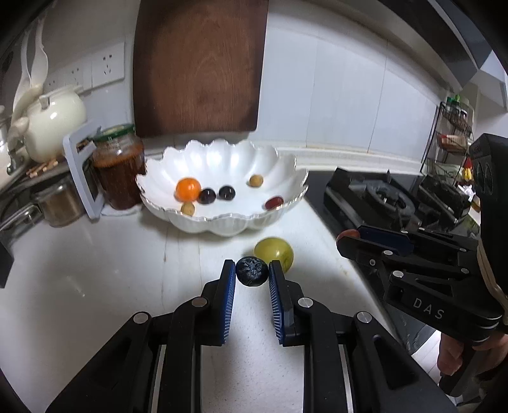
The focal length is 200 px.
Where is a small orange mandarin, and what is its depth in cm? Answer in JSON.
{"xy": [187, 191], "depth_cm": 31.0}
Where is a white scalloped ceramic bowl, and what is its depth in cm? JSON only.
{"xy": [219, 164], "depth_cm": 42.1}
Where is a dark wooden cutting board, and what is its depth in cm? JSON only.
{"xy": [198, 62], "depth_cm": 28.3}
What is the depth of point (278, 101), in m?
0.403
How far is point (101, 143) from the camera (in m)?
0.229
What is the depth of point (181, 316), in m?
0.064
